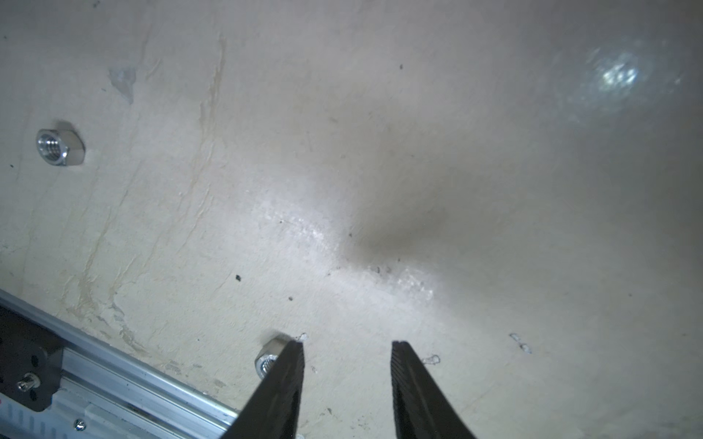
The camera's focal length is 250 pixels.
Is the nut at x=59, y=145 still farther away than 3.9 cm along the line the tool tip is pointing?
yes
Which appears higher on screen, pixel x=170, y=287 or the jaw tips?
pixel x=170, y=287
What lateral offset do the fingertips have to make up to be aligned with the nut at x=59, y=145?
16.9 cm left
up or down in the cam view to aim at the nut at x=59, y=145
up
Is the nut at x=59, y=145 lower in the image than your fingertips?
no
